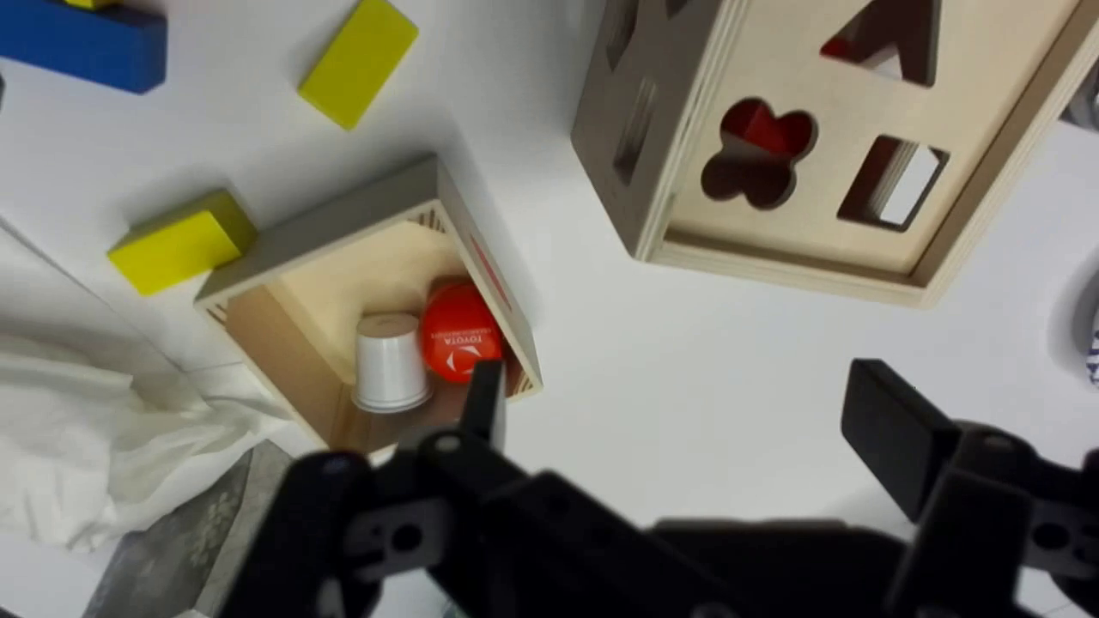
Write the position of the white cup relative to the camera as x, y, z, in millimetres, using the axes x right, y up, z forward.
(-94, -30, 355)

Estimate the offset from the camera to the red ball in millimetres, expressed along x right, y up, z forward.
(-53, -5, 350)

